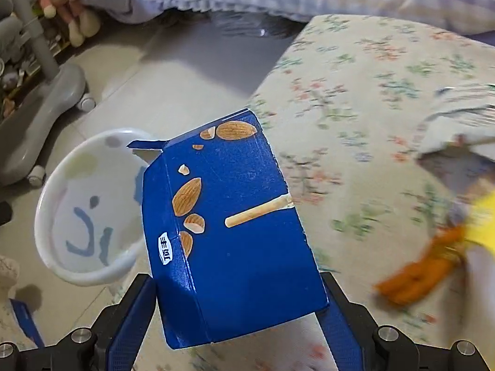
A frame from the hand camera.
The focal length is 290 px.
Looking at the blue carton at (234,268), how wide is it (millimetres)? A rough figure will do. 61
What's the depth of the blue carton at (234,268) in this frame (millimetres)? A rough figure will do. 99
